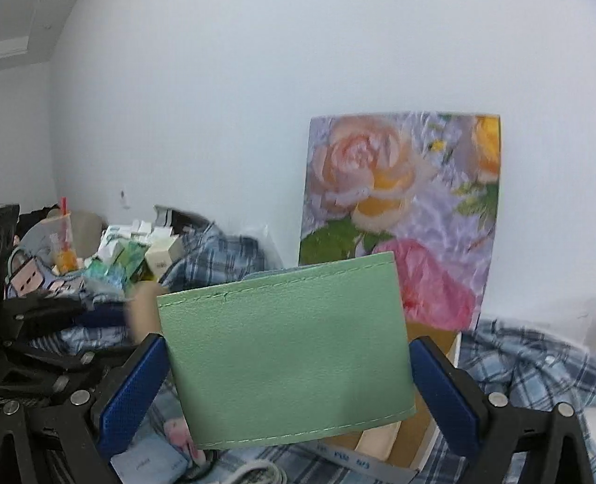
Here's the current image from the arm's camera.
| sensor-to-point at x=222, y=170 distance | 61 centimeters |
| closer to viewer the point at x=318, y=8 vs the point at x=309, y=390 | the point at x=309, y=390 |
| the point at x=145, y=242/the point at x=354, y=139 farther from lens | the point at x=145, y=242 |
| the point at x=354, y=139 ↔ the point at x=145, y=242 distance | 45 centimeters |
